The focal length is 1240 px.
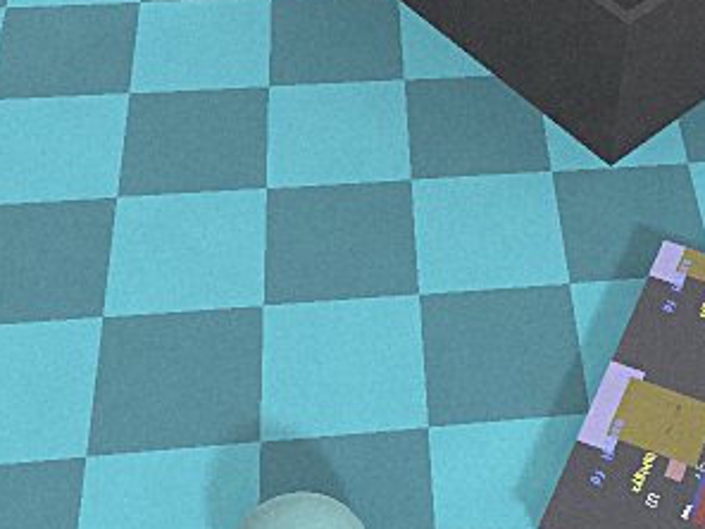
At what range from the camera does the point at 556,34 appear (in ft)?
1.52

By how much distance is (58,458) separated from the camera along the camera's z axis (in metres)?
0.43

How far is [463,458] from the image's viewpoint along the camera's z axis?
0.41 m

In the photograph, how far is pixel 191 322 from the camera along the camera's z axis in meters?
0.46
